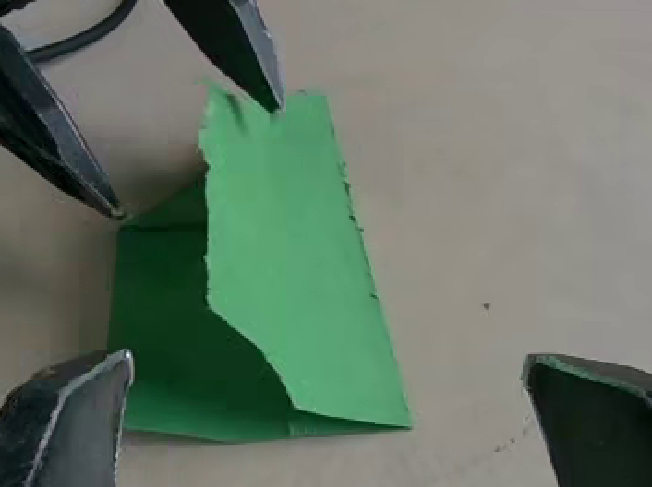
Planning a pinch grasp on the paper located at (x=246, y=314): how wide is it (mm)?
Approx. 74 millimetres.

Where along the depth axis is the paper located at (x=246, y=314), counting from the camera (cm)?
Approx. 16.7 centimetres.

